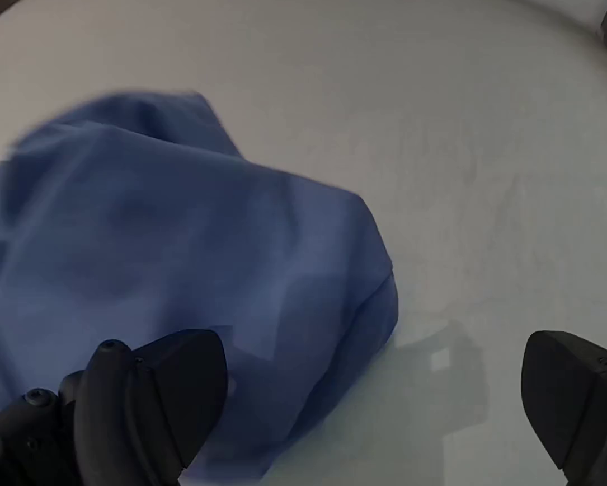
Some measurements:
**Question:** Tell me which of pixel [417, 82] and pixel [338, 414] is more distant from the lens. Format: JSON
**Answer:** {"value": "pixel [417, 82]"}

**Question:** What's the camera depth reading for pixel [426, 451] in cm? Format: JSON
**Answer:** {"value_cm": 14.5}

**Question:** How far are pixel [426, 451] and pixel [338, 414] from each other in cm? Format: JSON
**Answer:** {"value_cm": 5.4}

**Question:** Say the depth of pixel [340, 19]. Measure in cm. Format: JSON
**Answer:** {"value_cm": 37.6}

